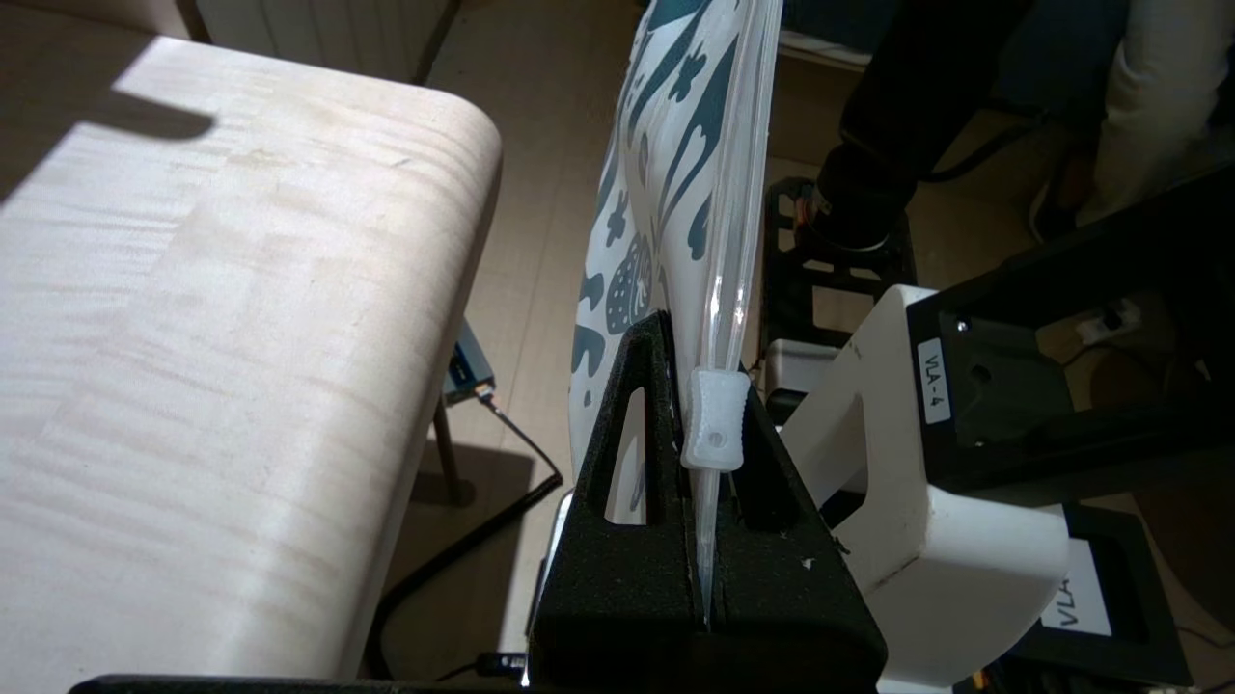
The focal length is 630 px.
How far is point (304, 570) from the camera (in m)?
0.24
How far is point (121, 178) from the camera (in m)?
0.32
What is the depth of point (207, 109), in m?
0.35
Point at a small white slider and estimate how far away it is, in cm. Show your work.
Location: (715, 435)
Opposite edges: (711, 470), (721, 369)
Span in pixels = sqrt((721 - 711)^2 + (470 - 369)^2) = 101 px
Real span: about 1.5 cm
Depth = focal length * real span / span in pixels = 630 * 1.5 / 101 = 9.4 cm
